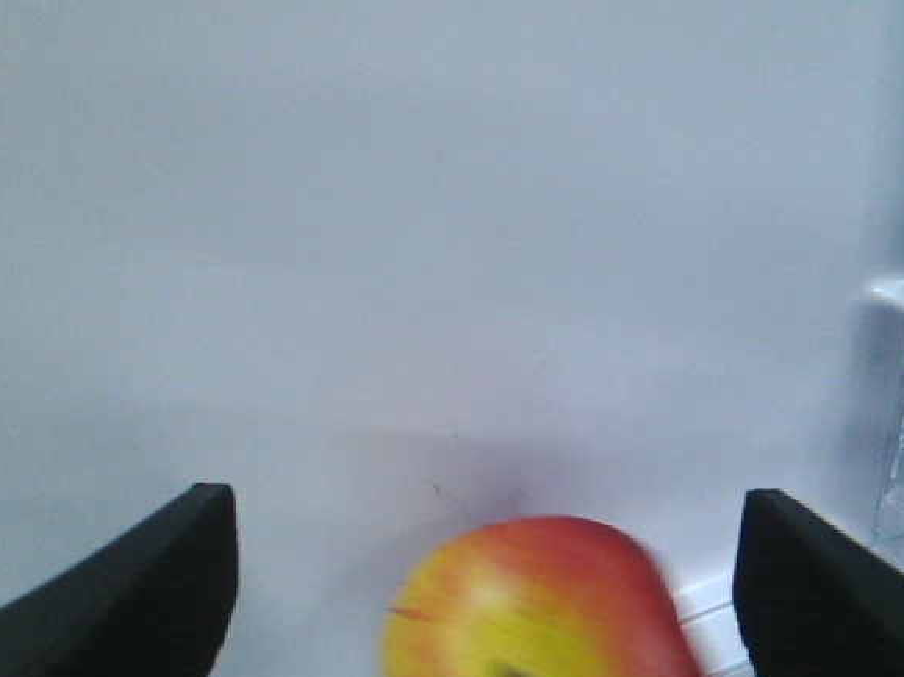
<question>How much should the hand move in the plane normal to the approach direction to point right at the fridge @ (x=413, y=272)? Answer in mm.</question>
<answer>Left 19 millimeters, up 23 millimeters.</answer>
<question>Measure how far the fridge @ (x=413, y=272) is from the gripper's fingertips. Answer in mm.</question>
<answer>~79 millimeters.</answer>
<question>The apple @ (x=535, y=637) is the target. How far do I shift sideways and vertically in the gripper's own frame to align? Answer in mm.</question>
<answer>Right 8 millimeters, down 44 millimeters.</answer>
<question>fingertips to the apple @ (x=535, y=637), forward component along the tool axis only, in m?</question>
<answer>~0.028 meters.</answer>
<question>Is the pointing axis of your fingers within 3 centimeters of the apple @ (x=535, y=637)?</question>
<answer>No.</answer>
